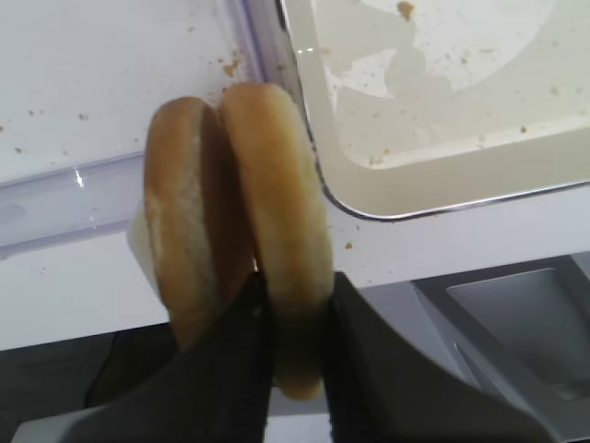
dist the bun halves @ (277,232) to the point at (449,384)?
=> 4.6 centimetres
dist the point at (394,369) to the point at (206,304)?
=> 5.1 centimetres
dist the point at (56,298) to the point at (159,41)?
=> 14.7 centimetres
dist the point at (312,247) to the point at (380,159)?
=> 10.0 centimetres
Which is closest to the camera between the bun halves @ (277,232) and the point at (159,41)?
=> the bun halves @ (277,232)
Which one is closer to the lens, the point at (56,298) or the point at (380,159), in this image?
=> the point at (380,159)
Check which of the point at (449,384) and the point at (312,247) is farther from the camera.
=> the point at (312,247)
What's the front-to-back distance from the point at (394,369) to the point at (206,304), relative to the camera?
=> 3.5 centimetres
